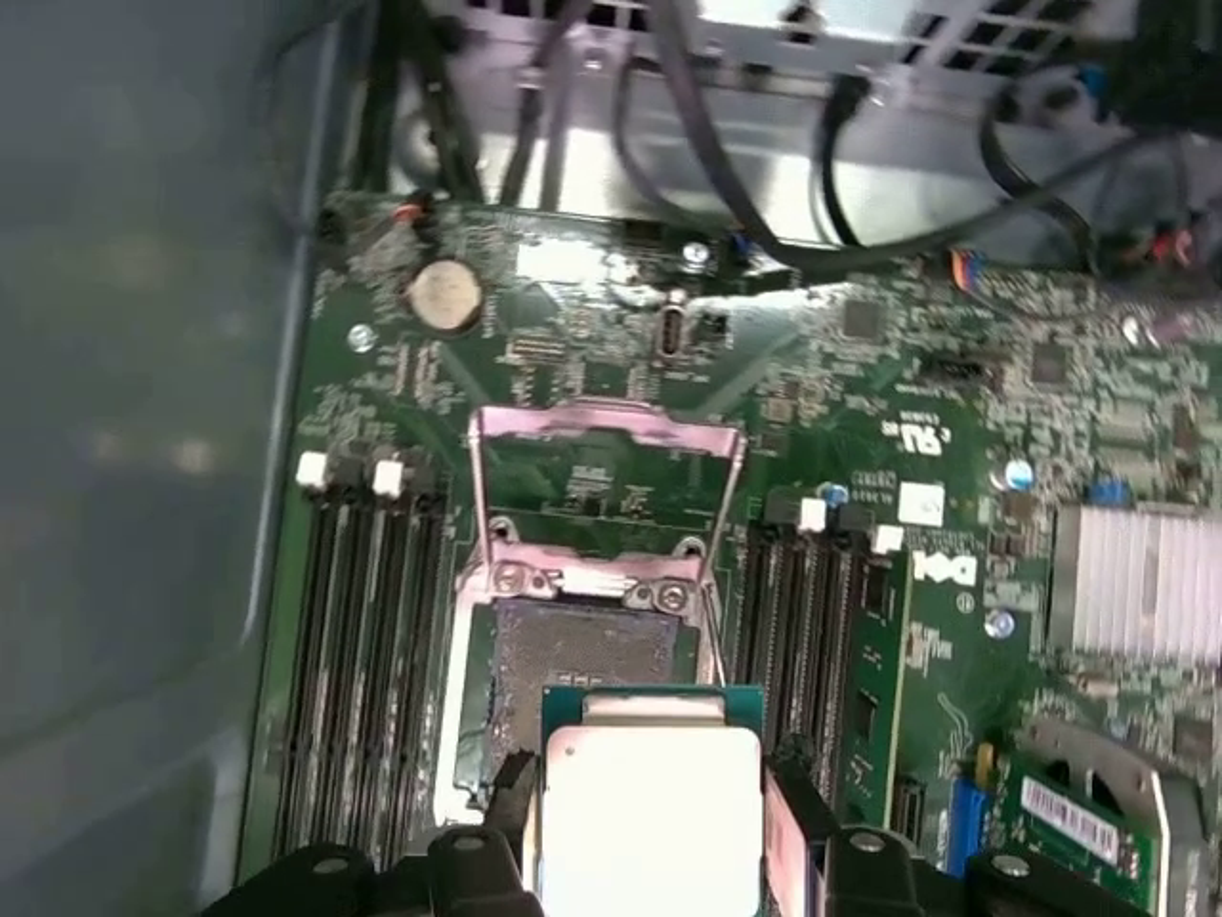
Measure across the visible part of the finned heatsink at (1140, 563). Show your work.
True size: about 4.2 cm
Edge pixels: (1133, 657), (1145, 510)
Size in the image = sqrt((1145 - 1133)^2 + (657 - 510)^2) = 147 px
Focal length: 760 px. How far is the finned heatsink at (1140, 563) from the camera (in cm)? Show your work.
Distance = focal length * true size / size in the image = 760 * 4.2 / 147 = 21.7 cm
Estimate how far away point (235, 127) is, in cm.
17.1
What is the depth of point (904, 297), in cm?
22.6
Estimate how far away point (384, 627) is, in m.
0.215
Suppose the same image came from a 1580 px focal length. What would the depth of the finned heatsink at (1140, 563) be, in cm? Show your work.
Distance = focal length * true size / size in the image = 1580 * 4.2 / 147 = 45.1 cm
